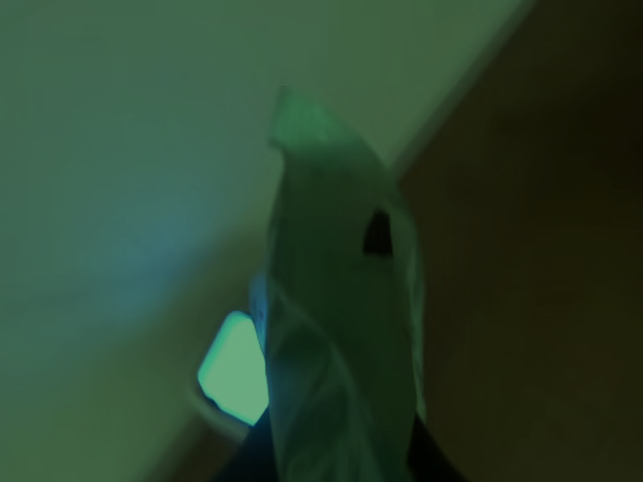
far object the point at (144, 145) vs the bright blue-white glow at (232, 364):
The bright blue-white glow at (232, 364)
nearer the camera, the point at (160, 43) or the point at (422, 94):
The point at (160, 43)
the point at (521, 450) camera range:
29.4 centimeters
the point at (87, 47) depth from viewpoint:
23.6 centimeters
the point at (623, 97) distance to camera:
40.1 centimeters
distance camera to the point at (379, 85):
40.4 centimeters
